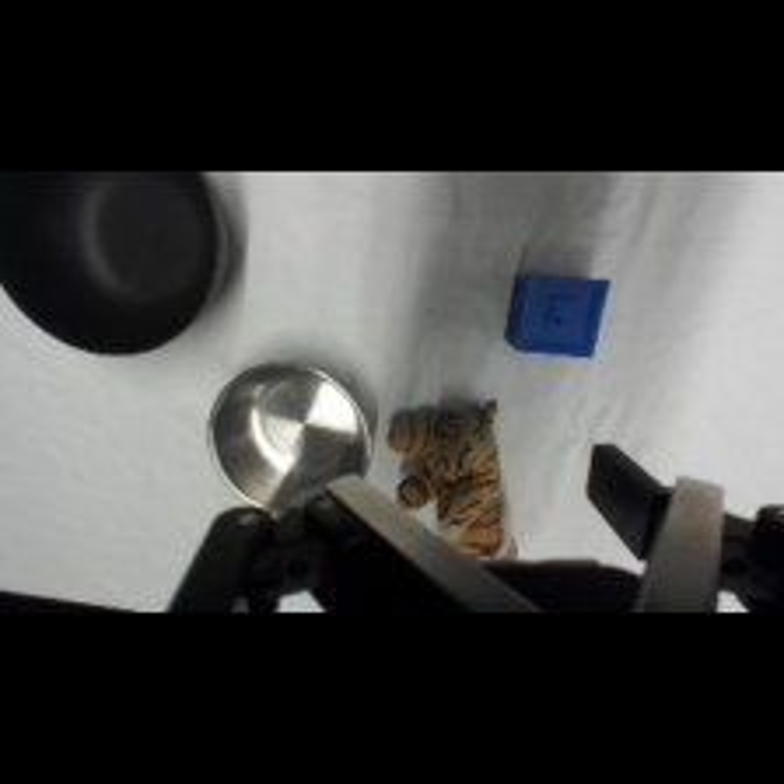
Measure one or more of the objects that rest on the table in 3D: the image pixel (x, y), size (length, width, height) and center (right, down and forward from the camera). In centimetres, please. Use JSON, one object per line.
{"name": "tiger plush toy", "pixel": [460, 470], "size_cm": [15.2, 9.2, 5.8], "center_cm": [5.5, 9.2, 36.8]}
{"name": "silver metal bowl", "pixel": [281, 432], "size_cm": [12.7, 12.4, 4.1], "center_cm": [-9.2, 3.8, 37.4]}

